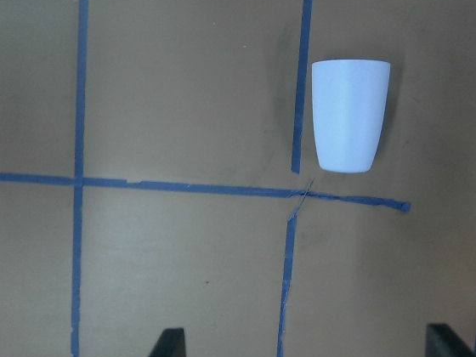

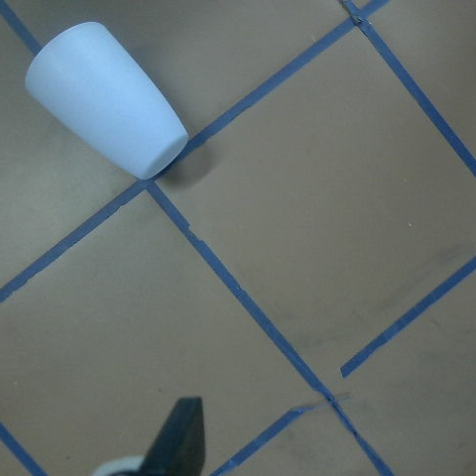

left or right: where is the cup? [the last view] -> left
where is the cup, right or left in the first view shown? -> right
